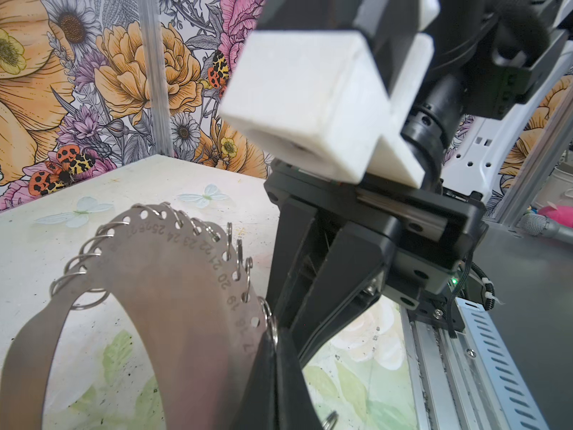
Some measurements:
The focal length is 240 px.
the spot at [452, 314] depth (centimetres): 35
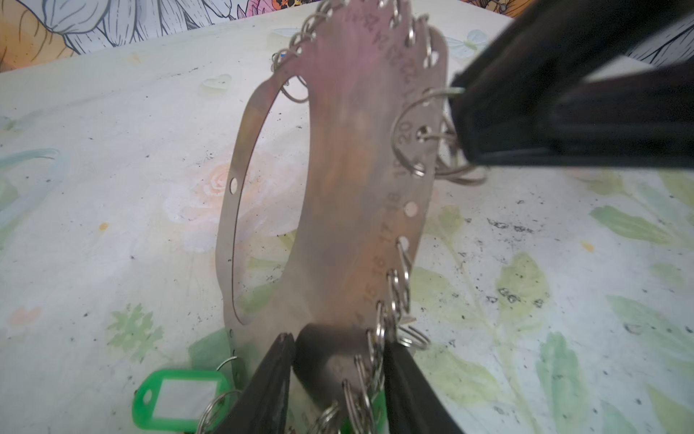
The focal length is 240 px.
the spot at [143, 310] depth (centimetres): 14
